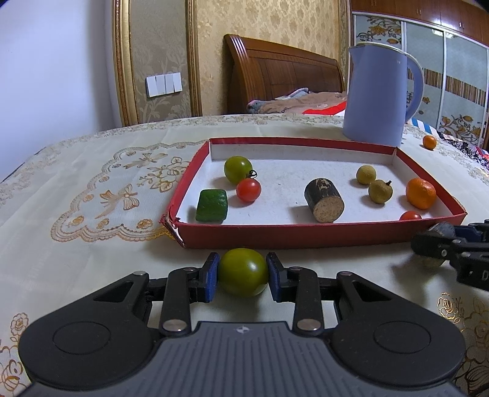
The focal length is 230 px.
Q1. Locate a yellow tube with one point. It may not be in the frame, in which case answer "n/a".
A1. n/a

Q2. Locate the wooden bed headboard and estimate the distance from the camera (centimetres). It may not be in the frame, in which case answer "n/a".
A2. 281,82, 137.3 cm

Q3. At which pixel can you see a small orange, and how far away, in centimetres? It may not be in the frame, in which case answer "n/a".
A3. 429,142, 44.4 cm

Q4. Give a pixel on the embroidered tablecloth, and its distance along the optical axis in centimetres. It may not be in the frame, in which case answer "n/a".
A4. 92,189, 28.7 cm

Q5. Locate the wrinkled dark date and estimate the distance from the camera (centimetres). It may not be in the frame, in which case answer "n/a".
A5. n/a

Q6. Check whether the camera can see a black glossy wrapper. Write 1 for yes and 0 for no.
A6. 0

